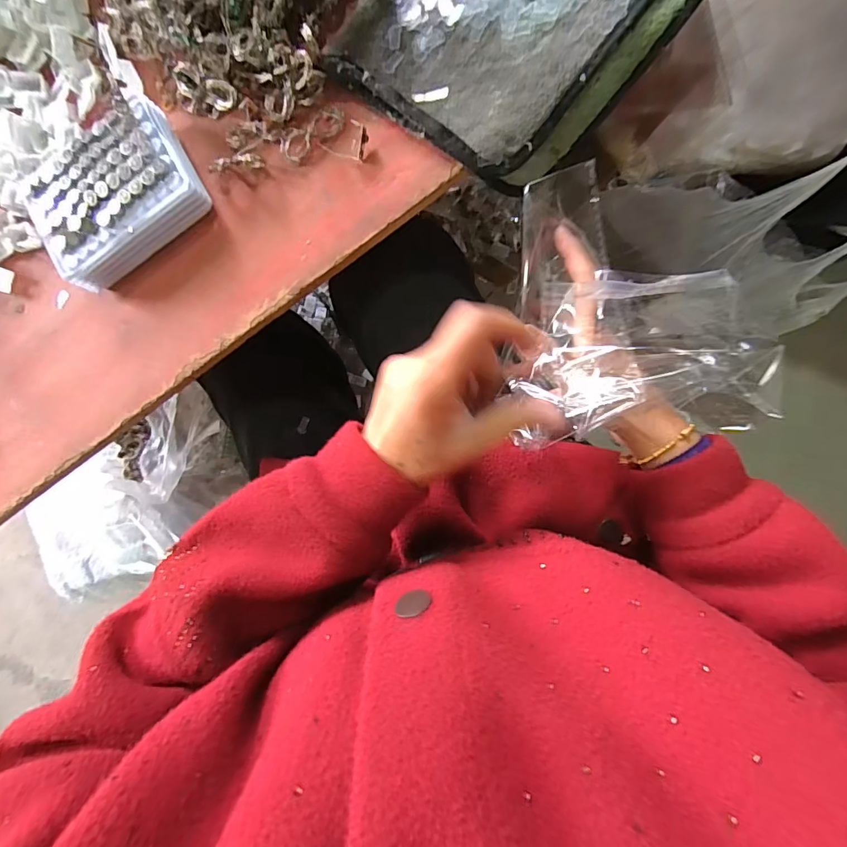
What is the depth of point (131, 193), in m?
0.334
